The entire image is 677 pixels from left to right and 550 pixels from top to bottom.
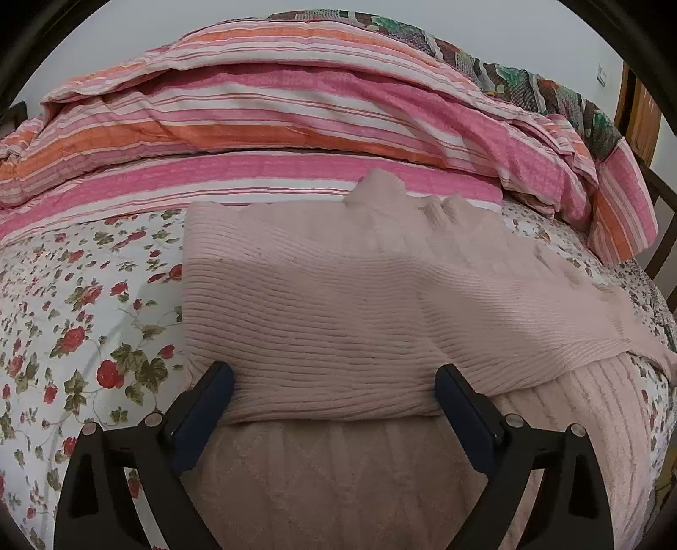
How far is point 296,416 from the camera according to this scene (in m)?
0.096

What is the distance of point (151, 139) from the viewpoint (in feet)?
0.706

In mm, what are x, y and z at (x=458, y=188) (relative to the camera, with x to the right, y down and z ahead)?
(166, -141, 298)

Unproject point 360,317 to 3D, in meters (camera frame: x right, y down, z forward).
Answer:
(0.013, 0.012, 0.131)

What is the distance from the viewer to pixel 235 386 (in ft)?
0.330

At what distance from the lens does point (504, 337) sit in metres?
0.133

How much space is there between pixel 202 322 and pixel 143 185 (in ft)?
0.790

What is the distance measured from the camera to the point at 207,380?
3.34 inches

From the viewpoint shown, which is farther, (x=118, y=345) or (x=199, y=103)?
(x=199, y=103)

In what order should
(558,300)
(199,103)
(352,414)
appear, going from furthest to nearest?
(199,103) > (558,300) > (352,414)

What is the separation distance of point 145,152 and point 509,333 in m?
0.420

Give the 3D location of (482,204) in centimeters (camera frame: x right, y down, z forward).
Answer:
(19.9, -12.1, 29.6)

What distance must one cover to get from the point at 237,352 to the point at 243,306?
2.2 centimetres

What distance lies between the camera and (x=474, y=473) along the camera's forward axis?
8.3 centimetres

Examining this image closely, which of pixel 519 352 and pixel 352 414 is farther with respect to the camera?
pixel 519 352

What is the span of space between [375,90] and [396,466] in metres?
0.336

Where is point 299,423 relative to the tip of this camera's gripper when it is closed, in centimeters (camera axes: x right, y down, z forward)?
(-1.4, 1.9, -3.3)

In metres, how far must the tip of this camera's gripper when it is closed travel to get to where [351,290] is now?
0.041

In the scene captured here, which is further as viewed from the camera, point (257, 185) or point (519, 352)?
point (257, 185)

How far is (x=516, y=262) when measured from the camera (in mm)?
201

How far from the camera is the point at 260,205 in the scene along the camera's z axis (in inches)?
8.36

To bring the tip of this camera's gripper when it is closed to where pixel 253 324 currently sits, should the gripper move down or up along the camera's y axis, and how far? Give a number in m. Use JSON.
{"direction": "up", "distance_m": 0.021}

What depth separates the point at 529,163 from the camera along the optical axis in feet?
0.941

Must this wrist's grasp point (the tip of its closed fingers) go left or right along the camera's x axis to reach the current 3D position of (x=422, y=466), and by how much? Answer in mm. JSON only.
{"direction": "right", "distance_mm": 37}

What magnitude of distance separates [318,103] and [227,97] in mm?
104

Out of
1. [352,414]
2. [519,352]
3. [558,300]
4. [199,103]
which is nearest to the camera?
[352,414]

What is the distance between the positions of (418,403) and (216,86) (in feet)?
1.116
